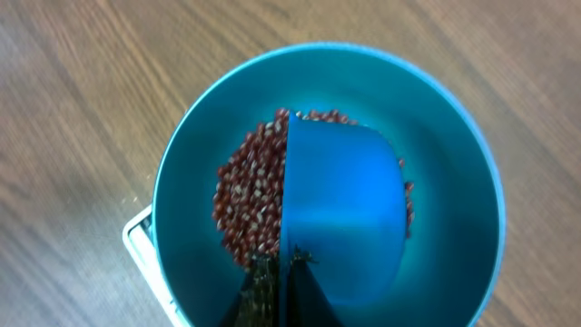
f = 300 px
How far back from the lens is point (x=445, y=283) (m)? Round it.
I'd estimate 0.15 m.
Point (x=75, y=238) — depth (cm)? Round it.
Maybe 26 cm.
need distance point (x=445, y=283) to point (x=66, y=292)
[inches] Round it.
approx 12 in
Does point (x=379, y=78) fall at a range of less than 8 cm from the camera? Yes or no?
No
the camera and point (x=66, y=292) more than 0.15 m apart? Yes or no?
Yes
